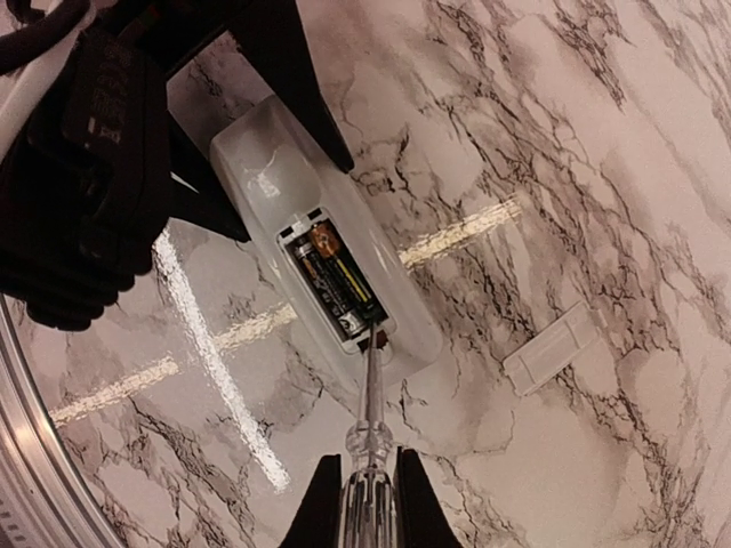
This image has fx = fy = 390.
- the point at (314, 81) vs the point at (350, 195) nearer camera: The point at (314, 81).
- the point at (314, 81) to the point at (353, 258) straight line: 68 millimeters.
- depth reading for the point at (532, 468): 179 millimeters.
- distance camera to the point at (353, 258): 153 millimeters.
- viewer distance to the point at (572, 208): 180 millimeters.
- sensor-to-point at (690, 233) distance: 181 millimeters.
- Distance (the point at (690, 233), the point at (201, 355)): 287 millimeters.
